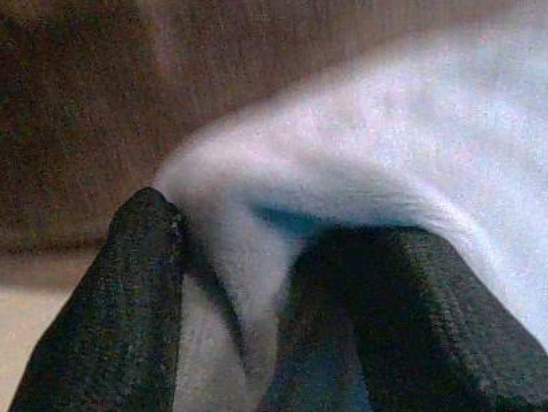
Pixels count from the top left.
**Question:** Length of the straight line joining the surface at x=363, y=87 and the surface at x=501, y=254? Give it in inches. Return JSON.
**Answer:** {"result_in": 1.5}

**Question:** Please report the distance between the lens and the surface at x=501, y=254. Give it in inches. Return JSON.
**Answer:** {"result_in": 4.0}

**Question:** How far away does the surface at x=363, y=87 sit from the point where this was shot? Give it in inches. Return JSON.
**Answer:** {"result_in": 4.0}

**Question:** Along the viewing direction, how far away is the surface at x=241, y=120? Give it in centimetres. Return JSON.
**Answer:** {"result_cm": 9.2}

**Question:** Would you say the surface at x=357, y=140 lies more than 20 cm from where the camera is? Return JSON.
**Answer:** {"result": false}

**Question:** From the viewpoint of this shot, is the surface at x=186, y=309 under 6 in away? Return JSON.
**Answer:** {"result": true}

